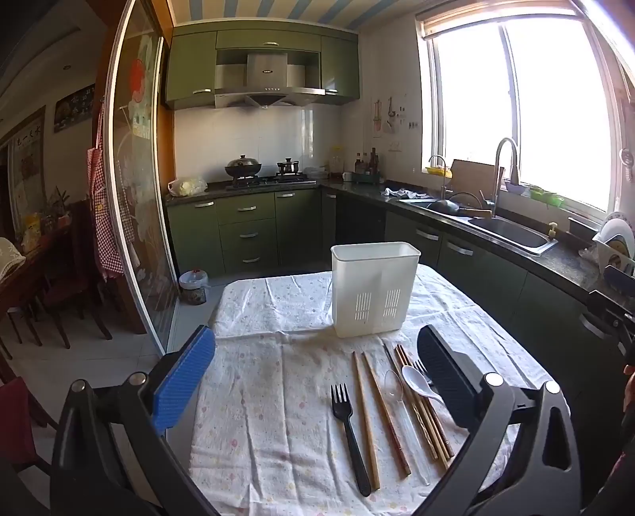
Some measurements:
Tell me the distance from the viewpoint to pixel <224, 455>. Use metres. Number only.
0.21
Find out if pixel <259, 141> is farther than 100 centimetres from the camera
Yep.
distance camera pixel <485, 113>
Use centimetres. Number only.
105
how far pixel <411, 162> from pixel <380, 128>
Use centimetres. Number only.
49
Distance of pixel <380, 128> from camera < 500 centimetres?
Yep.
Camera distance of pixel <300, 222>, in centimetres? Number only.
206
